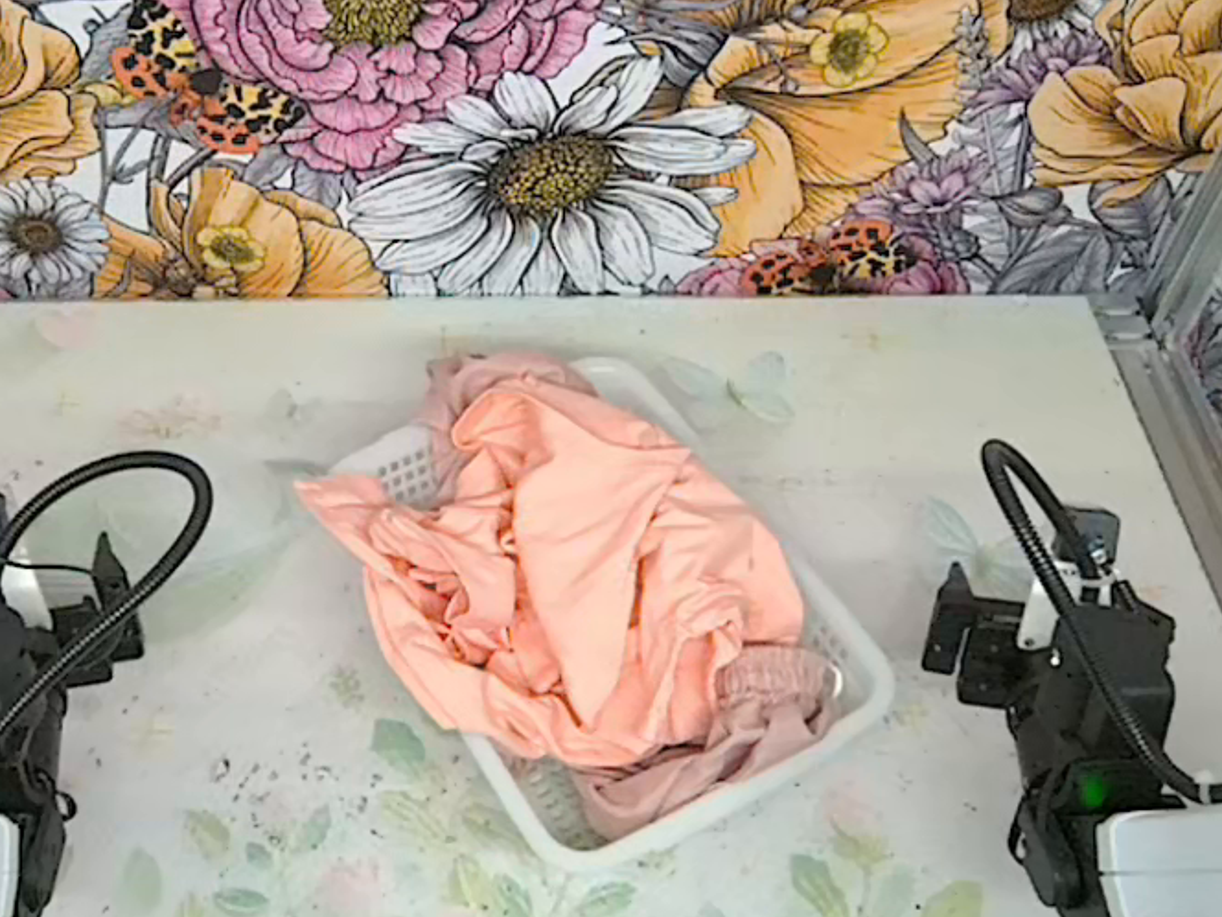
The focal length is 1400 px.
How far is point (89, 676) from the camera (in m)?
0.87
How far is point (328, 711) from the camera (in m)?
0.99
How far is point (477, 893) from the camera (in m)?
0.91
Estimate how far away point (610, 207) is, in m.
1.20
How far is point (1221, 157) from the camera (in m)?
1.16
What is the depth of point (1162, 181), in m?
1.19
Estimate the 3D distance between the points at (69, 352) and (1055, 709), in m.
0.85
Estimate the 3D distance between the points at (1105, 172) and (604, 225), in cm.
42.1
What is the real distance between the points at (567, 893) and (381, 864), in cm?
12.2
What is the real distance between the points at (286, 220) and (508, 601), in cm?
45.6
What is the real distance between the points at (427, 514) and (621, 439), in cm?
14.1
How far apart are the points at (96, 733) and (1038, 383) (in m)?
0.82
